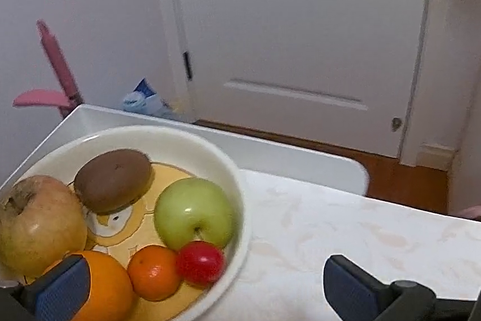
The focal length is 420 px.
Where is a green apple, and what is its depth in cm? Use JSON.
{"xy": [193, 208], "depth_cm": 26.9}
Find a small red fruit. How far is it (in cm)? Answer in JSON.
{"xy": [199, 261], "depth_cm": 24.4}
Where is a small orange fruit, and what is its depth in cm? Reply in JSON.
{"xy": [156, 279], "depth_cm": 25.6}
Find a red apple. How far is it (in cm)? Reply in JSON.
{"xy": [36, 223], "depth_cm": 25.6}
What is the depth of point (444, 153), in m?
1.23
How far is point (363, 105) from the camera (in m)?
1.26
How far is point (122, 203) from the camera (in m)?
0.32
